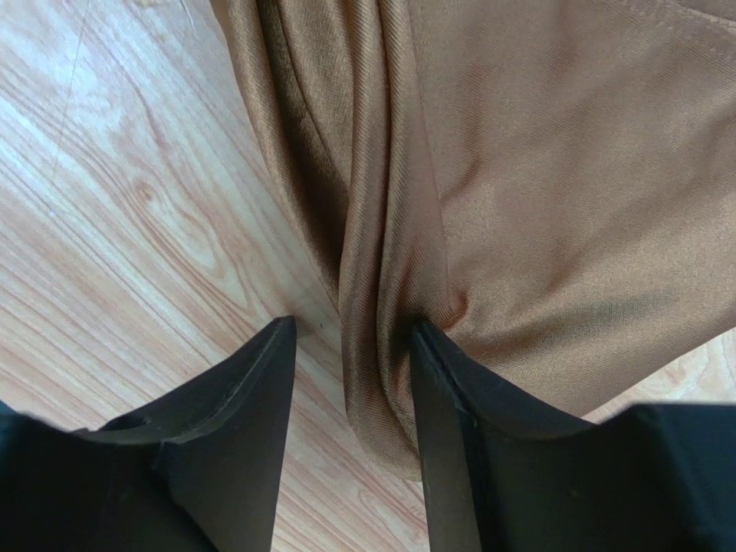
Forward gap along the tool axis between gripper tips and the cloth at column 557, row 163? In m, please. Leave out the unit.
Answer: 0.041
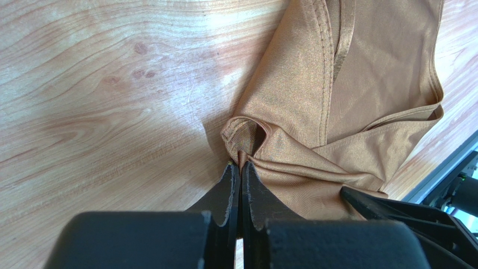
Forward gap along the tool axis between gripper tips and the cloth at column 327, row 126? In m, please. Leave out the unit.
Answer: 0.045
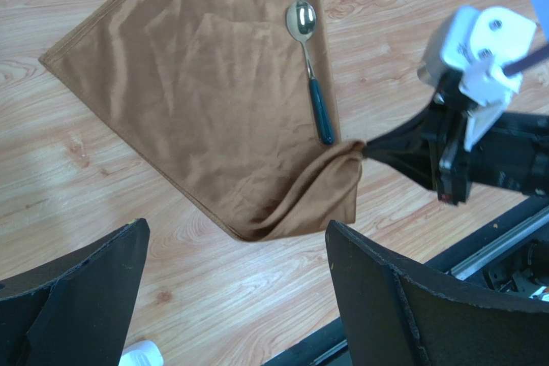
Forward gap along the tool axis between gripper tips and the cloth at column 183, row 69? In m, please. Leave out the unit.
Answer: 0.259
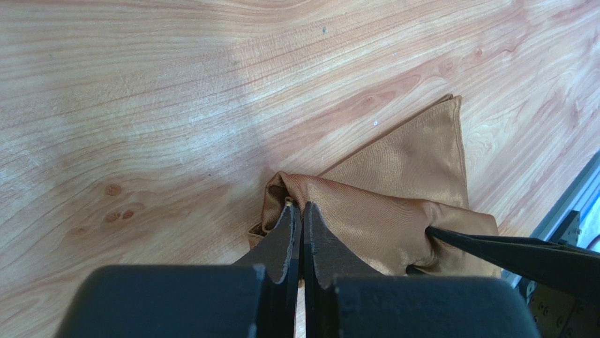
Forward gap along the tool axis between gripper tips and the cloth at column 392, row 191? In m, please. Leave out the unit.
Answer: 0.044
